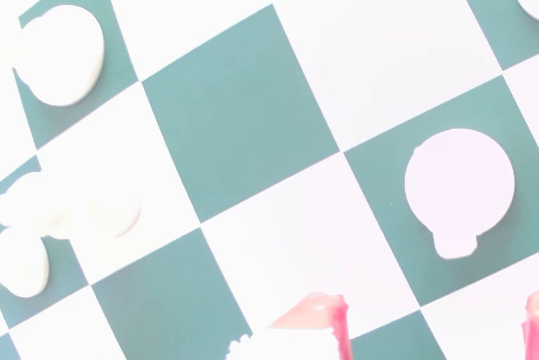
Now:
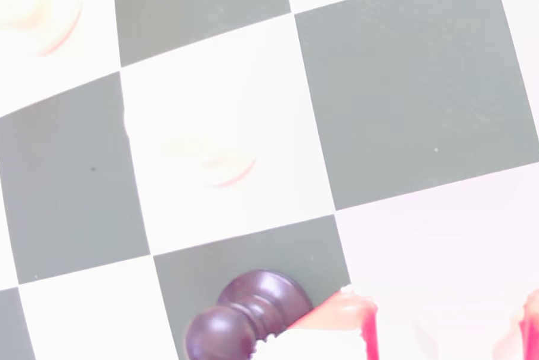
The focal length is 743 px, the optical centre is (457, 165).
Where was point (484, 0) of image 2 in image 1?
[422, 342]
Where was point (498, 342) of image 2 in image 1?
out of view
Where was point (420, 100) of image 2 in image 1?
out of view
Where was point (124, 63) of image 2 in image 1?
out of view
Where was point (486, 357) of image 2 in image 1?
out of view
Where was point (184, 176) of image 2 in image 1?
out of view
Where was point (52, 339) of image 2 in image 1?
out of view
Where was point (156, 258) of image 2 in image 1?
out of view
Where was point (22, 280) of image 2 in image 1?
out of view
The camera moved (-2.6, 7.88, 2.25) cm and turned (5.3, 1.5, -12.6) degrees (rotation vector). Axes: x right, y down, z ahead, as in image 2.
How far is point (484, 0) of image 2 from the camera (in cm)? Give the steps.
Same point in image 1: (422, 342)
Lens distortion: too large to triangulate
Estimated depth: about 12.9 cm
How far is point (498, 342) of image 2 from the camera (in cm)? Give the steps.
Same point in image 1: out of view, so can't triangulate
Estimated depth: about 12.5 cm
